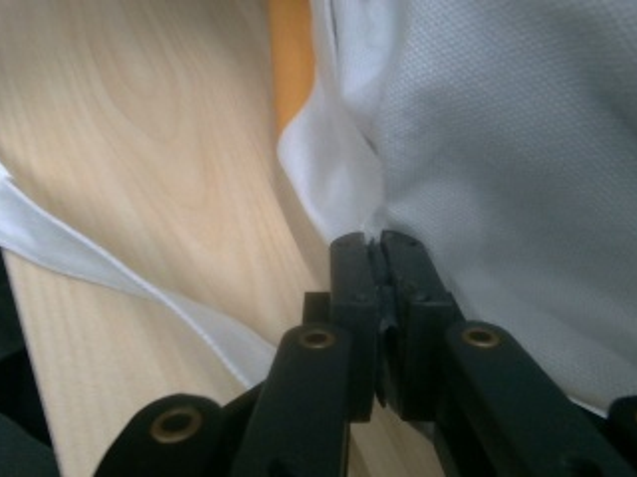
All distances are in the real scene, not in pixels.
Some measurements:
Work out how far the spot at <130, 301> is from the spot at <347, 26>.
A string stretched from the spot at <130, 301> to the spot at <347, 26> would measure 109 mm.
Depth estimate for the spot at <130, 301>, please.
Judging by eye, the spot at <130, 301> is 145 mm from the camera.
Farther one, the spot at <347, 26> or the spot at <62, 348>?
Of the spot at <347, 26> and the spot at <62, 348>, the one sitting further away is the spot at <62, 348>.
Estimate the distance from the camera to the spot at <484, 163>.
The distance from the camera to the spot at <484, 163> is 88 mm.
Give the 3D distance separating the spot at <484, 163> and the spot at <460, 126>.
The 3D distance between the spot at <484, 163> and the spot at <460, 126> comes to 10 mm.
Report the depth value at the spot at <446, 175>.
The spot at <446, 175> is at a depth of 93 mm.
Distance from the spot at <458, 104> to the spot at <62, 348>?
The spot at <458, 104> lies at a distance from the spot at <62, 348> of about 136 mm.
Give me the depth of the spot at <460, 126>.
The range from the camera to the spot at <460, 126> is 84 mm.
